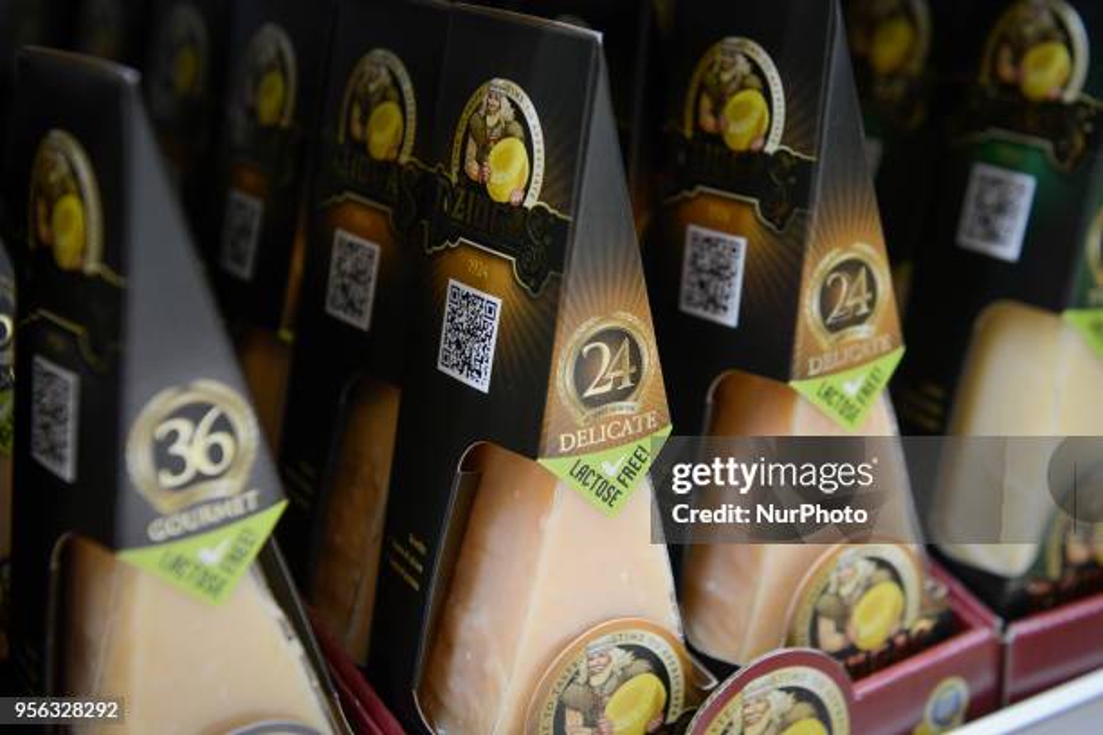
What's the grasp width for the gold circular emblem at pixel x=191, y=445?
3.5 centimetres
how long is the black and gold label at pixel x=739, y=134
5.7 centimetres
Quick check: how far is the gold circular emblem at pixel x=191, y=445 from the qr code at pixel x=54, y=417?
4.3 centimetres
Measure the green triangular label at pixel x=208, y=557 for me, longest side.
4.2 centimetres
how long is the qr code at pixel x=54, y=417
3.1 centimetres
